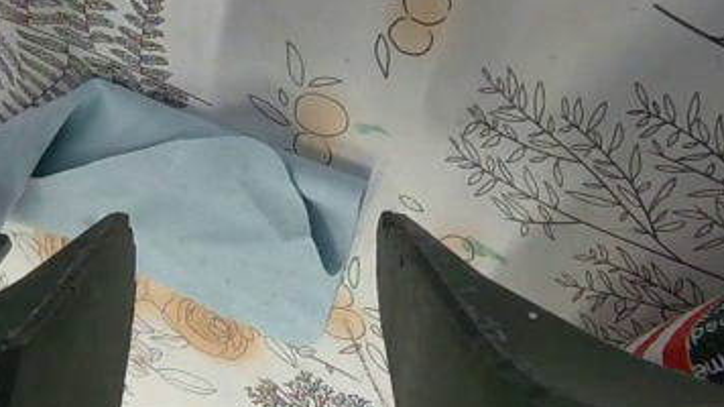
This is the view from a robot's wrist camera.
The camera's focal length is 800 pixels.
the cloth at <171, 196> depth value: 7.9 inches.
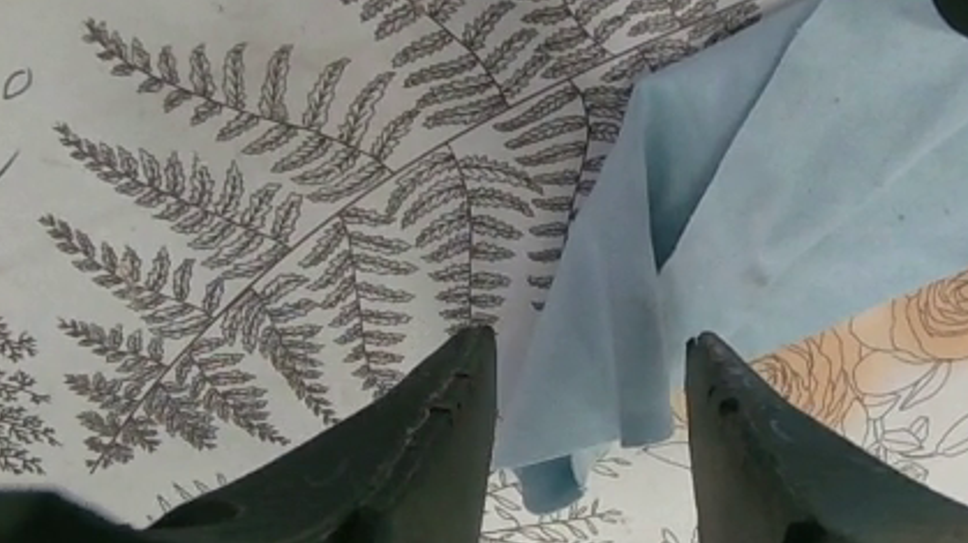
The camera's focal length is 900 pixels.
the light blue cloth at <828, 190> depth value: 6.5 inches.
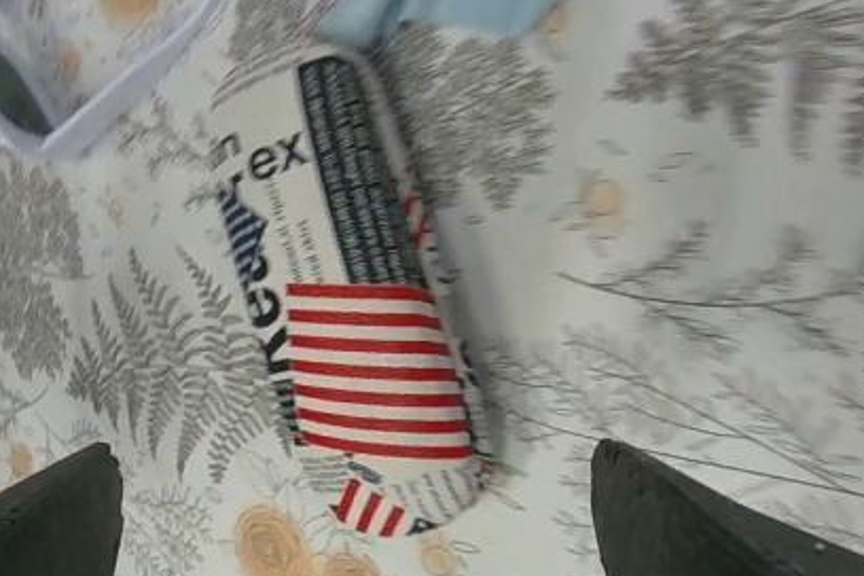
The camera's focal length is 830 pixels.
the sunglasses at <11, 81> depth value: 13.7 inches.
